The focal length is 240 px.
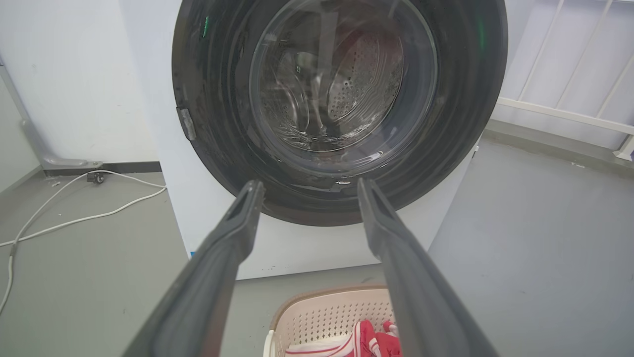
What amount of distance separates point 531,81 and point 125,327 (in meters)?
2.065

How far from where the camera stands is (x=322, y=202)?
0.480 metres

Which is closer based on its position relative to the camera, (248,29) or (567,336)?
(248,29)

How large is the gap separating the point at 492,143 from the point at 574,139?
0.433m

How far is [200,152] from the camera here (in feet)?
1.202

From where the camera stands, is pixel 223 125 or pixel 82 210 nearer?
pixel 223 125

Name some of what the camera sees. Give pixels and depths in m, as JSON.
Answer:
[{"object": "basket", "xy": [327, 313], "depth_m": 0.484}, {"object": "white rail", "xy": [569, 115], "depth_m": 1.308}]

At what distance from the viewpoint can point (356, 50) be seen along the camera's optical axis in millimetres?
402

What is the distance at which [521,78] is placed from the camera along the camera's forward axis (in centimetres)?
136.4

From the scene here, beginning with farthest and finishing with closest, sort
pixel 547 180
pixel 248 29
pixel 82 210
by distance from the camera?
1. pixel 547 180
2. pixel 82 210
3. pixel 248 29

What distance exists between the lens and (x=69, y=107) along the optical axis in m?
0.860

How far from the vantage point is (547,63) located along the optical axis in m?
1.285

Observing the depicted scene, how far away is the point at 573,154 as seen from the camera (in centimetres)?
134.2

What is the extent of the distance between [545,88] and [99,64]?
7.056 feet

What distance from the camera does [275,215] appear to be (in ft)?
1.535

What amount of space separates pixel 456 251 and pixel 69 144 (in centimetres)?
148.8

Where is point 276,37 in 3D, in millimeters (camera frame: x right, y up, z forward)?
(-59, 193, 348)

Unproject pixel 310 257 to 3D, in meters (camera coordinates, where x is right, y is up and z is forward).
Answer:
(-0.015, -0.214, 0.600)
